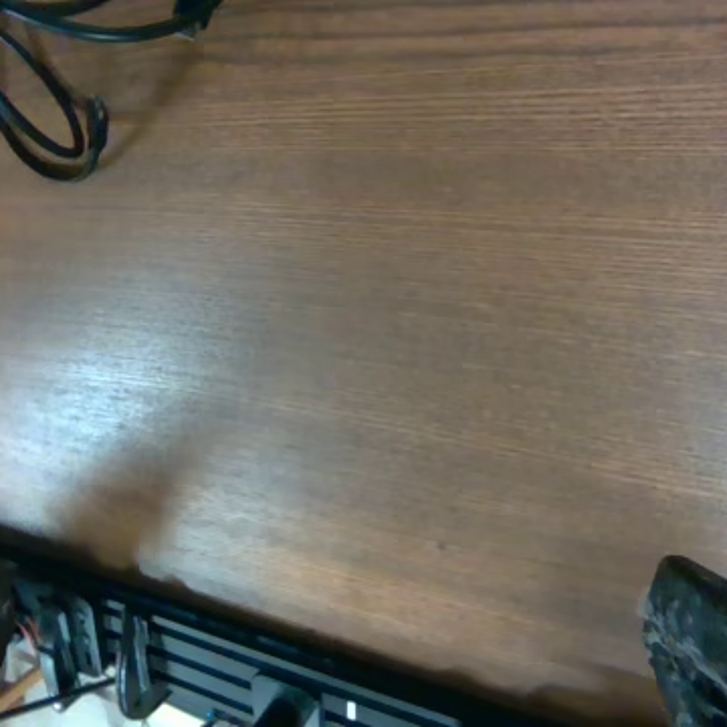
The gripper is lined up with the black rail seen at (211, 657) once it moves 76 millimeters to the left and 274 millimeters down.
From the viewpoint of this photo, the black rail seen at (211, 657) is 417 millimeters away.
